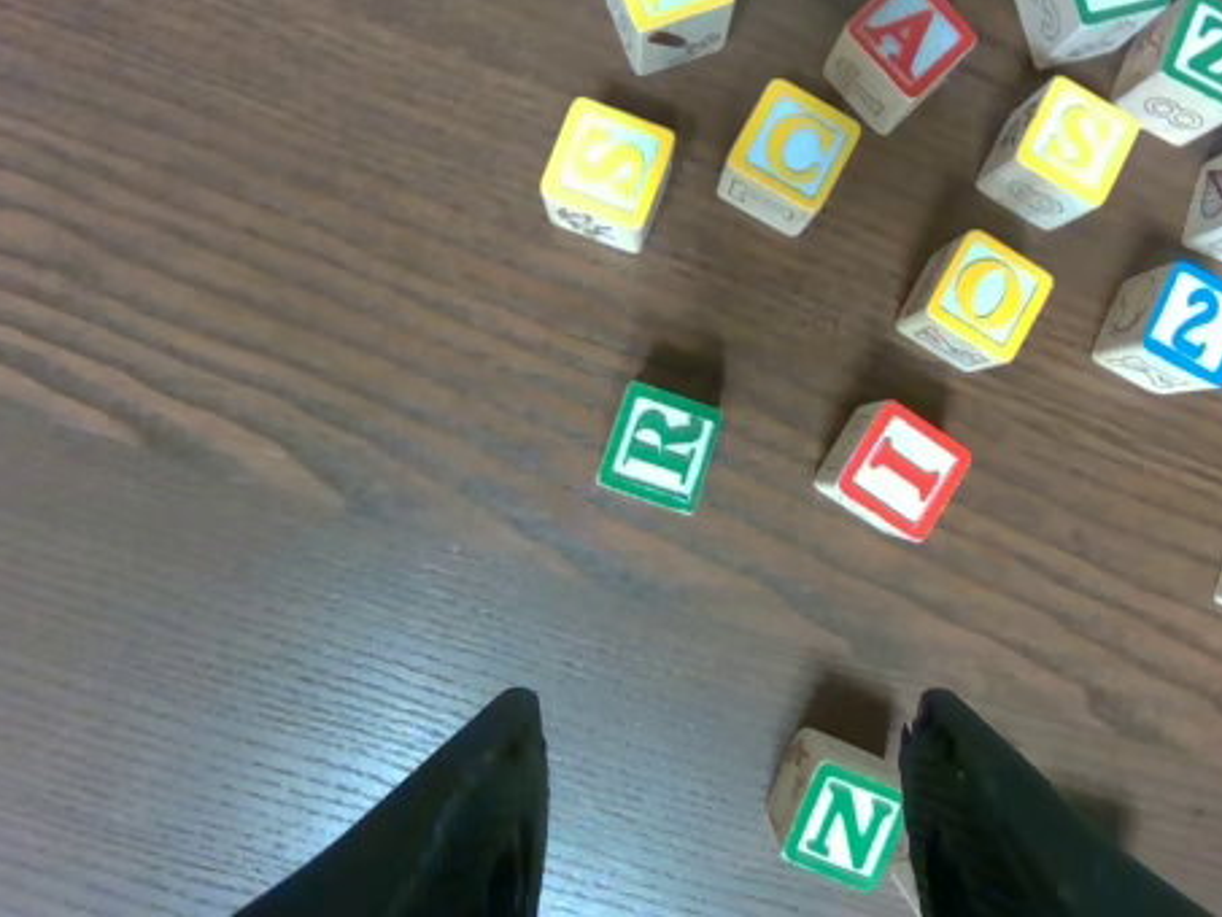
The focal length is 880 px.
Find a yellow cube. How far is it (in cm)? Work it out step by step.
Pixel: (608, 173)
Edges: (554, 156), (658, 194)
Span in the image = sqrt((658 - 554)**2 + (194 - 156)**2) = 111 px
Actual span ~ 3.0 cm
Depth = focal length * actual span / span in the image = 880 * 3.0 / 111 = 23.8 cm
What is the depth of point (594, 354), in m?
0.27
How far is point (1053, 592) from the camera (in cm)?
28.2
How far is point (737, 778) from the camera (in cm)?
26.9
